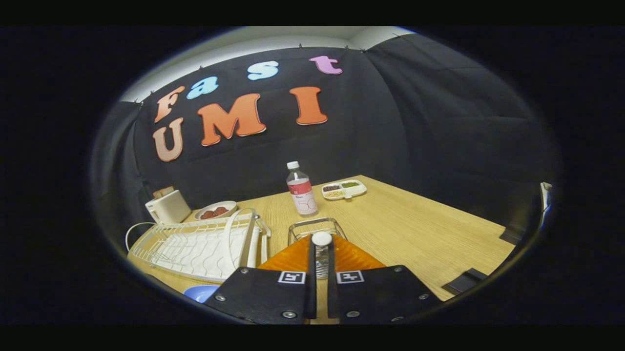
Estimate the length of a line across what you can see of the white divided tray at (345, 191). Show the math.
Real size ≈ 16.2 cm
Opposite edges: (322, 194), (364, 186)
Size in the image = √((364 − 322)² + (194 − 186)²) = 43 px
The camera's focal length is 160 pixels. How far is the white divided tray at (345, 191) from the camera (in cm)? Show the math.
Depth = focal length × real size ÷ size in the image = 160 × 16.2 ÷ 43 = 60.3 cm
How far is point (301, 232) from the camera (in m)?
0.379
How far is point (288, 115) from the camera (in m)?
0.682
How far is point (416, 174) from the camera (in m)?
0.816
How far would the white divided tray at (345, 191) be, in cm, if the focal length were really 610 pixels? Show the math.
Depth = focal length × real size ÷ size in the image = 610 × 16.2 ÷ 43 = 229.8 cm
